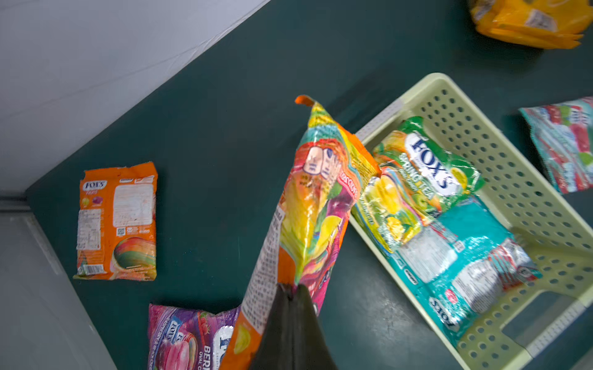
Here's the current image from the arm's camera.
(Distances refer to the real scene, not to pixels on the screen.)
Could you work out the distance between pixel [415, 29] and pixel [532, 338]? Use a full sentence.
The distance from pixel [415, 29] to pixel [532, 338] is 17.1 inches.

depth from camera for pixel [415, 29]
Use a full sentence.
In this image, the depth of pixel [415, 29] is roughly 14.3 inches.

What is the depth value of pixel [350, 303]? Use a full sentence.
Measured from the camera, pixel [350, 303] is 12.5 inches away.

